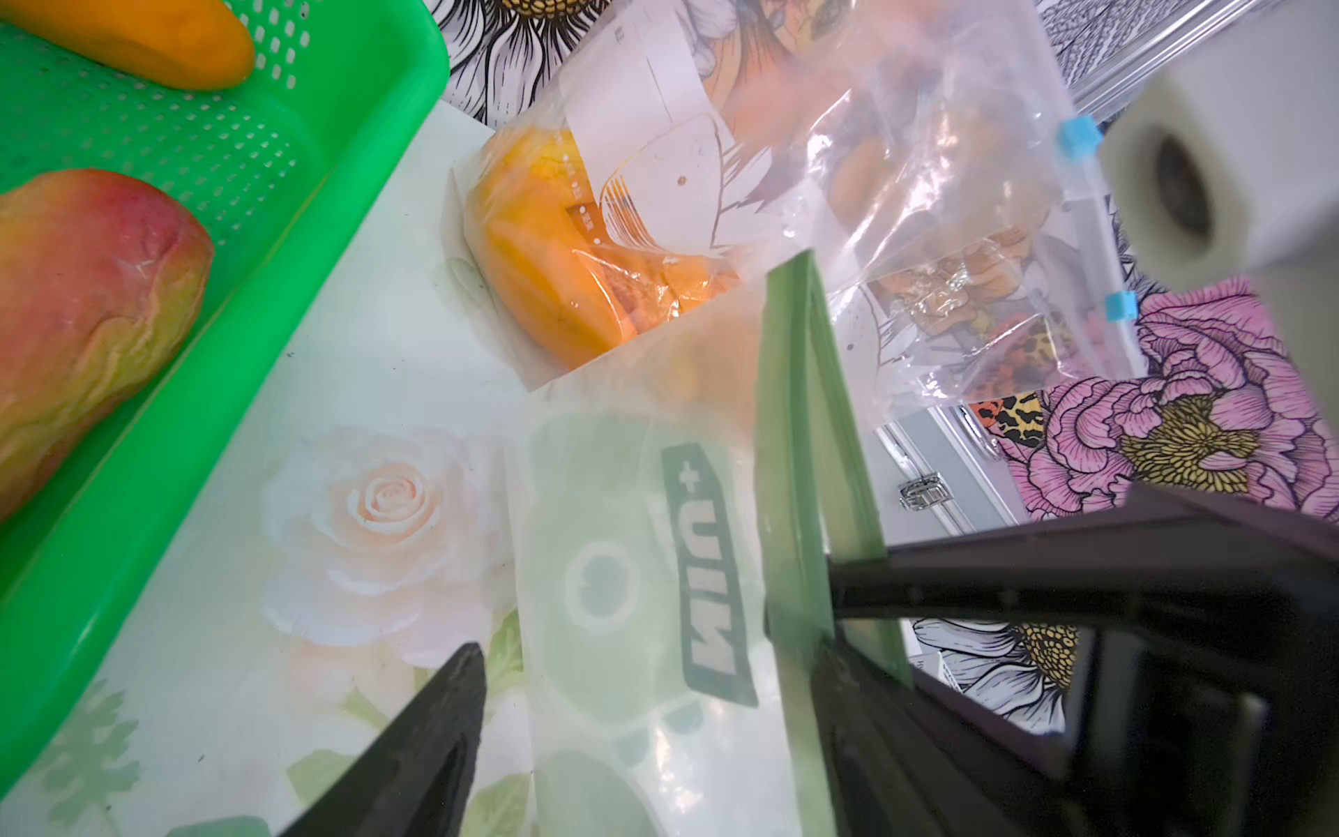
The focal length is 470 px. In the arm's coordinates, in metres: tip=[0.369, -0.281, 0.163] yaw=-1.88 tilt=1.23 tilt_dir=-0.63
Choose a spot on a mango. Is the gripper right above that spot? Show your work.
Mango: pixel (104, 251)
Where the gripper would land: (395, 725)
Error right in the image ≈ -0.142 m
Error up in the image ≈ 0.110 m
Image right, in the arm's axes = (cos(yaw), sin(yaw)) = (cos(-1.88), sin(-1.88)) = (-0.304, -0.953)
Image up, in the arm's axes = (-sin(yaw), cos(yaw)) = (0.953, -0.304)
Move = error right × image right + error up × image up = -0.142 × (-0.304, -0.953) + 0.110 × (0.953, -0.304) = (0.148, 0.102) m
Target = tip + move = (0.369, -0.281) + (0.148, 0.102) = (0.517, -0.179) m
Distance to move = √(0.148² + 0.102²) = 0.180 m
Lined up (within 0.02 m)? 0.180 ≥ 0.02, so no
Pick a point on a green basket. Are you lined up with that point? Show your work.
Green basket: pixel (276, 155)
Where the gripper would land: (395, 725)
Error right in the image ≈ -0.141 m
Error up in the image ≈ 0.241 m
Image right, in the arm's axes = (cos(yaw), sin(yaw)) = (cos(-1.88), sin(-1.88)) = (-0.304, -0.953)
Image up, in the arm's axes = (-sin(yaw), cos(yaw)) = (0.953, -0.304)
Move = error right × image right + error up × image up = -0.141 × (-0.304, -0.953) + 0.241 × (0.953, -0.304) = (0.273, 0.061) m
Target = tip + move = (0.369, -0.281) + (0.273, 0.061) = (0.642, -0.220) m
Distance to move = √(0.273² + 0.061²) = 0.280 m
Lined up (within 0.02 m)? 0.280 ≥ 0.02, so no
